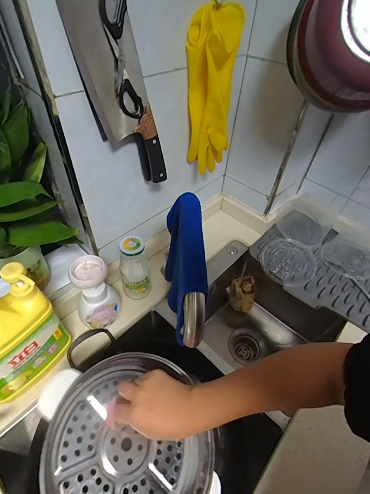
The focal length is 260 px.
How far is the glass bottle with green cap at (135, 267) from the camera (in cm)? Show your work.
Opposite edges: (128, 236), (140, 299)
Actual size ≈ 13.8 cm
Size in the image = √((140 − 128)² + (299 − 236)²) = 64 px
Distance = focal length × actual size ÷ size in the image = 260 × 13.8 ÷ 64 = 56.1 cm
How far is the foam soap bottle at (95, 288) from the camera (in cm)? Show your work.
Opposite edges: (85, 255), (104, 328)
Actual size ≈ 14.8 cm
Size in the image = √((104 − 85)² + (328 − 255)²) = 75 px
Distance = focal length × actual size ÷ size in the image = 260 × 14.8 ÷ 75 = 51.3 cm
